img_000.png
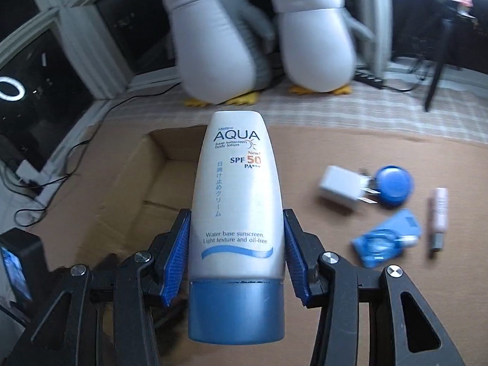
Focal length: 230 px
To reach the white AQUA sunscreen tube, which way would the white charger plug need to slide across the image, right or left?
left
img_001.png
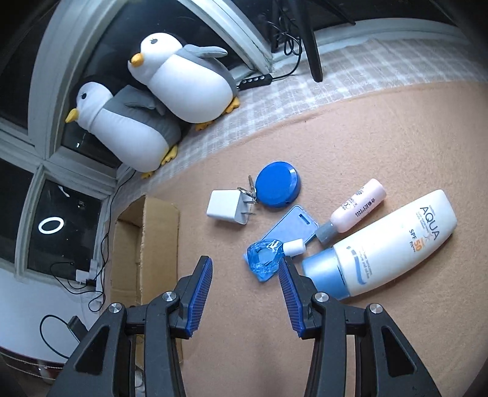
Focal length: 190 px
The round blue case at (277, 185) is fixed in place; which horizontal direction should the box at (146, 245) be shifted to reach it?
right
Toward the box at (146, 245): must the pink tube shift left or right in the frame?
left
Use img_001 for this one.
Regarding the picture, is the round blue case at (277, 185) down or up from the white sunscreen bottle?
up
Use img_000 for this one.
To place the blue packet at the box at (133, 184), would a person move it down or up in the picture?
up
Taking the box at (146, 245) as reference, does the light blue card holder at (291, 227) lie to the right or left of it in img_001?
right
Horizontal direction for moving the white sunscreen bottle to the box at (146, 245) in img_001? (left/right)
left
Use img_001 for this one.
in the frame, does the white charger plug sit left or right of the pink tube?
left
